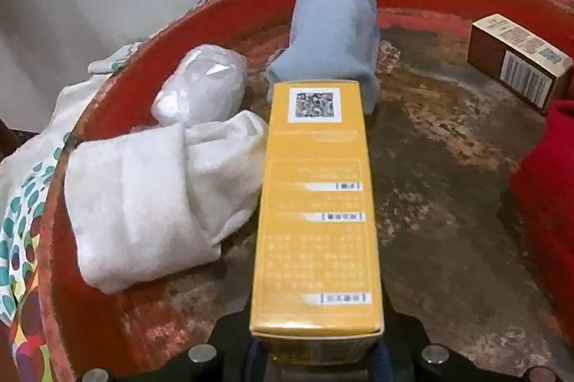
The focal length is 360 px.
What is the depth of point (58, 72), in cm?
72.8
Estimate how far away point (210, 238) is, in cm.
13.4
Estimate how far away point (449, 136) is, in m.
0.170
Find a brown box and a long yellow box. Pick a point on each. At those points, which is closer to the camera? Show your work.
Brown box: at (506, 53), depth ~ 17.1 cm
Long yellow box: at (318, 285), depth ~ 8.1 cm
Compare the depths: 8.1 < 17.1
Answer: long yellow box
